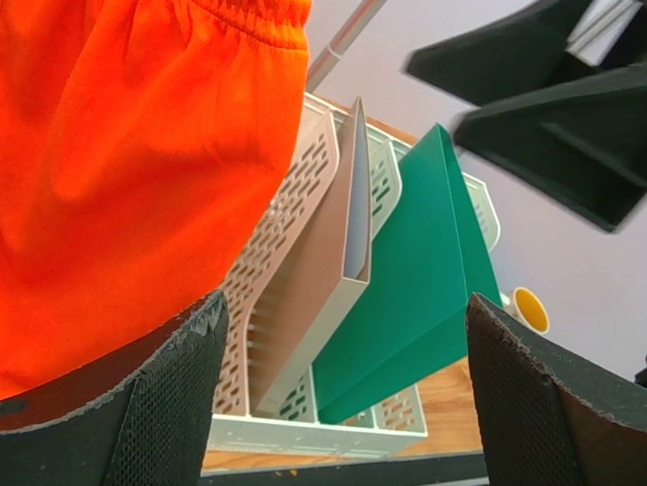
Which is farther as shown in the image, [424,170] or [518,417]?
[424,170]

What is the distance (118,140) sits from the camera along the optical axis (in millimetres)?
299

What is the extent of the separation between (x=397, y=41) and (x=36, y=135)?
800 millimetres

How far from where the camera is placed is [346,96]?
113.1 cm

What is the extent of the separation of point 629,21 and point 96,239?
1.110 feet

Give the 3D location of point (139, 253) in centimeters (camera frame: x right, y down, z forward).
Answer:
(-11.5, 0.7, 35.2)

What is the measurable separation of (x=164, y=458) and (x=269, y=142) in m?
0.197

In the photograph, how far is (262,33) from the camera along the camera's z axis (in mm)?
254

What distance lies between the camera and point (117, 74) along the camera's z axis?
0.291 m

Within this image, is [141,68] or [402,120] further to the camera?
[402,120]

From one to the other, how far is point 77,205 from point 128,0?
13.1cm

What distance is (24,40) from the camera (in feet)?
1.091

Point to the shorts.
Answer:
(54, 151)

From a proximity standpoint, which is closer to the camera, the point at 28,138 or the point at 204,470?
the point at 28,138

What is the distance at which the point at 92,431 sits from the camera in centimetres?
7.3

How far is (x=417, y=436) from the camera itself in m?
0.649

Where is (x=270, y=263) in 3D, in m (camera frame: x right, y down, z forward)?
(-0.054, 0.020, 0.577)

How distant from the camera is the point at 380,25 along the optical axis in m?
0.996
